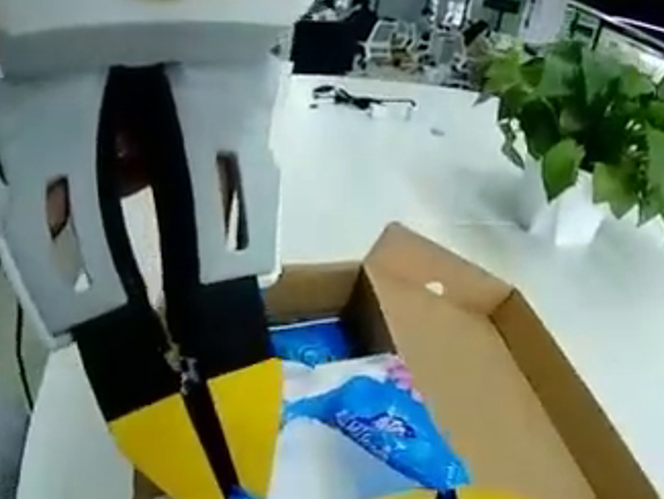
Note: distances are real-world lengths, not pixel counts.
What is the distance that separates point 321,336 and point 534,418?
17.8 cm

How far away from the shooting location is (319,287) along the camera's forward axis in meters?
0.33

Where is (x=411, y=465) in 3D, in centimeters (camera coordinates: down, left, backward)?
(6.3, -2.1, -11.4)

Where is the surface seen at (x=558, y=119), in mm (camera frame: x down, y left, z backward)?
(-173, -274, -473)

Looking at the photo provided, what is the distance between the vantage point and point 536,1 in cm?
505.9

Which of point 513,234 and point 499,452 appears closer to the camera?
point 499,452

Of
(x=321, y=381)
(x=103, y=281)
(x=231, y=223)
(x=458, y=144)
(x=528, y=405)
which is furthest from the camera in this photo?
(x=458, y=144)

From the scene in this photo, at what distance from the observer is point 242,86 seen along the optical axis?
11.2 centimetres

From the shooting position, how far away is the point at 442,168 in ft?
2.59

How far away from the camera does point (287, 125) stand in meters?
0.94

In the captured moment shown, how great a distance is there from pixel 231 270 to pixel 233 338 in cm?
1.7

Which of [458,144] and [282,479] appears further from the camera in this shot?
[458,144]

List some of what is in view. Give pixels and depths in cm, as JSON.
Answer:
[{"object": "wrapper", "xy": [364, 430], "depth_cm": 12.4}, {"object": "green potted plant", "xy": [599, 121], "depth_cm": 43.5}]

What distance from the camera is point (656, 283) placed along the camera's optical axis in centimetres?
50.7

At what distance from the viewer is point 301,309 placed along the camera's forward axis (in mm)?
338

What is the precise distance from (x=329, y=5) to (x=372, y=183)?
574.3cm

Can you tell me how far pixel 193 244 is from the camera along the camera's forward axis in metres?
0.10

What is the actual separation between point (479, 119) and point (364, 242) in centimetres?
87.5
